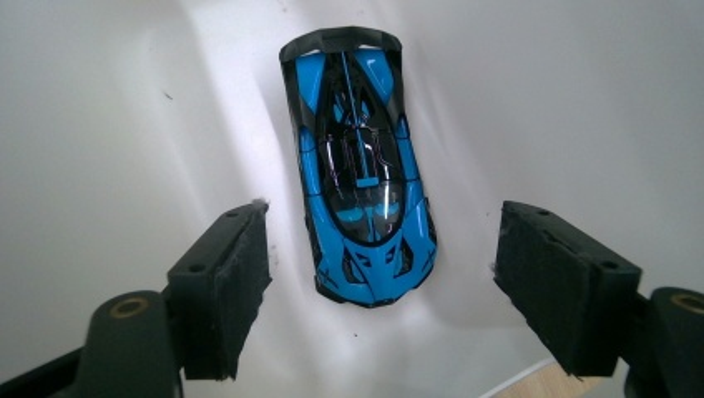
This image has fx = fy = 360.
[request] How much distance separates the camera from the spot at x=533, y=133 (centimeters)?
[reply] 24.5 cm
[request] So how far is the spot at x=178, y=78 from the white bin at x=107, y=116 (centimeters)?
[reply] 4.8 cm
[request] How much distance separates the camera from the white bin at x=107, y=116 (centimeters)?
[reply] 21.6 cm
